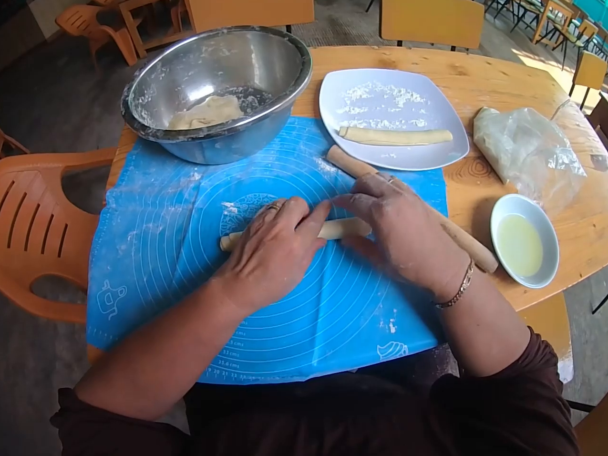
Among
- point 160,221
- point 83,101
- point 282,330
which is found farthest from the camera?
point 83,101

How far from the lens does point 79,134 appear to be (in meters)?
1.40

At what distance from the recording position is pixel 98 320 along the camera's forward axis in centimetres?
29.7

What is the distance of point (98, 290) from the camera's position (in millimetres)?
316

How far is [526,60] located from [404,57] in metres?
2.16

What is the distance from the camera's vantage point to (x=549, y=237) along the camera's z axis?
312 millimetres

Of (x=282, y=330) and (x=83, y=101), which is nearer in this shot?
(x=282, y=330)

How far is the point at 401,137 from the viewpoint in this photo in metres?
0.40

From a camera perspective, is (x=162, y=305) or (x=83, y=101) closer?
(x=162, y=305)

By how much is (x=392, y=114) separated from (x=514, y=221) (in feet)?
0.82

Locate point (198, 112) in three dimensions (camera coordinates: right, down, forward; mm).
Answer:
(-151, -167, 382)

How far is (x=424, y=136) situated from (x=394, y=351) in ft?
0.99

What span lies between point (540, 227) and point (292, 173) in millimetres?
373

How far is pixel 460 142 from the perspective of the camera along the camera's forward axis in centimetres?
41.0

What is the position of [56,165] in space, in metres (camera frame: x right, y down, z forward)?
(-0.784, -0.196, 0.671)

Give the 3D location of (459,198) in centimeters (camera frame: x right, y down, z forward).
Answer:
(22.2, -4.0, 37.6)

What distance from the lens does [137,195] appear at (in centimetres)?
36.9

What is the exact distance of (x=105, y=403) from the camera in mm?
194

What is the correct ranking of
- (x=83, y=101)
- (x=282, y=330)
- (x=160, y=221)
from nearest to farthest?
(x=282, y=330)
(x=160, y=221)
(x=83, y=101)

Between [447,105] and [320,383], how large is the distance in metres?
0.49

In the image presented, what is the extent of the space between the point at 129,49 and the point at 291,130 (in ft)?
6.13

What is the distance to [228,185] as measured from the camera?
0.39 metres
